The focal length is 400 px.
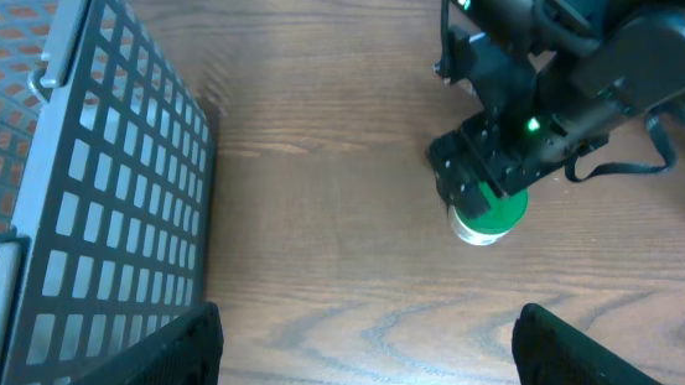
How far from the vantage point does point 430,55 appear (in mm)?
513

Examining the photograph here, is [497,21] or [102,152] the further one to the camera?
[102,152]

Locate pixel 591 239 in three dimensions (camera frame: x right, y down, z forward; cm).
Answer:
(27.0, 5.1, 42.1)

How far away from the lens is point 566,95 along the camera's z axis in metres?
0.213

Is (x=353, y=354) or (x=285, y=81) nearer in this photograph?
(x=353, y=354)

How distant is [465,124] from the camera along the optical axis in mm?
295

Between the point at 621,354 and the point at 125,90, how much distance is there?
0.511m

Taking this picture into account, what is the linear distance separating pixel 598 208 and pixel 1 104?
2.186 ft

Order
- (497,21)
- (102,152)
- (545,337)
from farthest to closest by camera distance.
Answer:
(102,152) > (497,21) > (545,337)

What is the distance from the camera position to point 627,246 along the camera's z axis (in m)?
0.414

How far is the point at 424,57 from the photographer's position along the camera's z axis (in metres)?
0.513

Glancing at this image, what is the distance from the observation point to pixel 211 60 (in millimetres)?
560

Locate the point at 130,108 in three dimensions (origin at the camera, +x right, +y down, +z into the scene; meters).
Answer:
(-0.164, -0.066, 0.319)

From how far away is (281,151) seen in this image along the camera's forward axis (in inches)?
19.84

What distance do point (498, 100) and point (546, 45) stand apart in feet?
0.280

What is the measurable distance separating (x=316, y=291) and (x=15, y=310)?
0.282m

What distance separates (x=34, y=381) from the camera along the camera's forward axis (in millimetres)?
216

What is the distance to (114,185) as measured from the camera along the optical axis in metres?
0.295

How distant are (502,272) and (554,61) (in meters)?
0.266

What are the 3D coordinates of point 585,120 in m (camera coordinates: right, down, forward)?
(0.133, -0.039, 0.212)

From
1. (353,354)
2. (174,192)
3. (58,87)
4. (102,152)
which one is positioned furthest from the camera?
(353,354)

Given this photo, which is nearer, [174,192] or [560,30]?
[560,30]

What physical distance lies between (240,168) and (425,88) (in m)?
0.252
